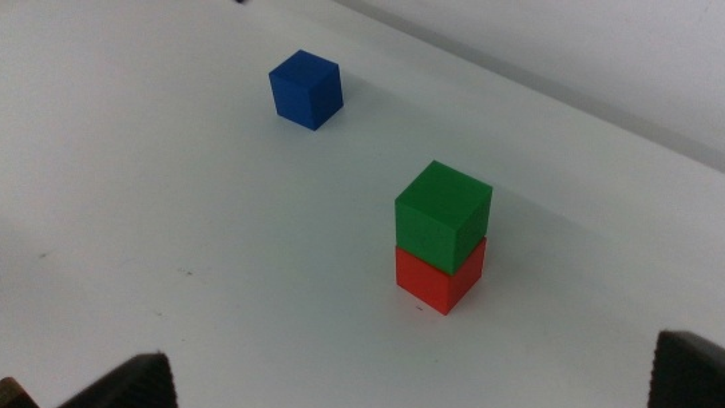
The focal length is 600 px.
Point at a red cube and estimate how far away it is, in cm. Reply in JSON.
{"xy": [439, 288], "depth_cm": 44.0}
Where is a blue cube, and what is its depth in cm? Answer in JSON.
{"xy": [305, 78], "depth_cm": 57.4}
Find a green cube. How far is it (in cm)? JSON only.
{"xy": [444, 201], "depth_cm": 39.8}
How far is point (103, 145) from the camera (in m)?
0.585
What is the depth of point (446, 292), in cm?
43.9
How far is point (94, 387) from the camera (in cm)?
10.3
